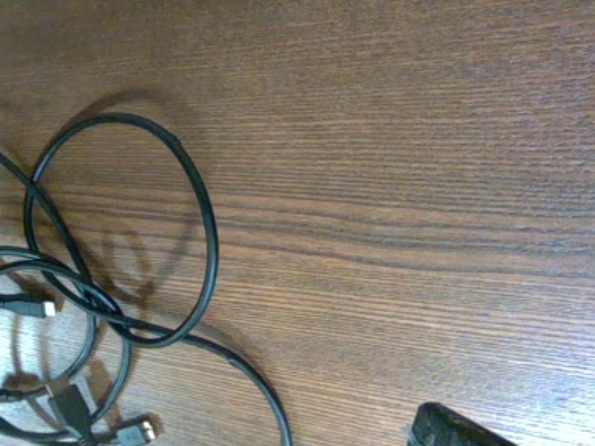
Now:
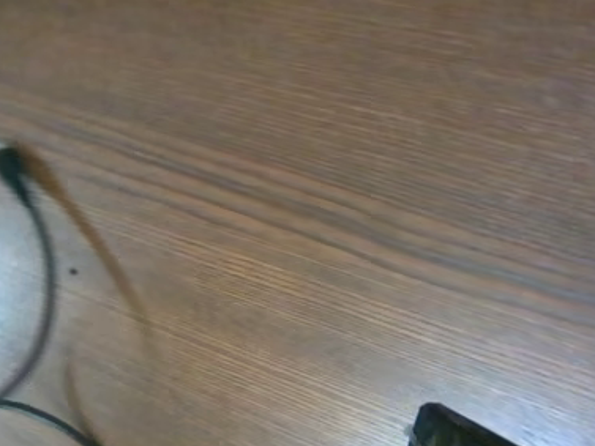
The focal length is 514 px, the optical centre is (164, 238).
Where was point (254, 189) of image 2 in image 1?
[233, 219]
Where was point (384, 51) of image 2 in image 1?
[312, 66]
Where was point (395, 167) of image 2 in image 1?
[352, 168]
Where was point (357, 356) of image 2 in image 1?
[369, 355]
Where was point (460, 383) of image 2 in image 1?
[475, 361]
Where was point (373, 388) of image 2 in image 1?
[393, 383]
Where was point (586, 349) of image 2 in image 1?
[591, 300]
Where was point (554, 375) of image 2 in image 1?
[567, 334]
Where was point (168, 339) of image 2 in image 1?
[193, 375]
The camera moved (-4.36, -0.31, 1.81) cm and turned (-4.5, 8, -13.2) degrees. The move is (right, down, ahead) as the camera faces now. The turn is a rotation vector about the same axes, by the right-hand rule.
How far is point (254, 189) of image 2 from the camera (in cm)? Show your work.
In image 1: (233, 219)
Lens distortion: small
With the camera's turn undone = (233, 219) rotated by (4.5, -8, 13.2) degrees = (169, 187)
Disparity in x = 169 - 254 = -85 px
Pixels from centre = 169 - 164 = 5 px
Depth = (focal length × move right - pixels from centre × move ahead) / disparity = (514 × (-4.36) - 5 × 1.81) / (-85) = (-2241.04 - 9.05) / (-85) = -2250.09 / (-85) = 26.5 cm
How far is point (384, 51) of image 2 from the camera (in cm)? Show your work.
In image 1: (312, 66)
Lens distortion: small
With the camera's turn undone = (312, 66) rotated by (4.5, -8, 13.2) degrees = (279, 57)
Disparity in x = 279 - 384 = -105 px
Pixels from centre = 279 - 164 = 115 px
Depth = (focal length × move right - pixels from centre × move ahead) / disparity = (514 × (-4.36) - 115 × 1.81) / (-105) = (-2241.04 - 208.15) / (-105) = -2449.19 / (-105) = 23.3 cm
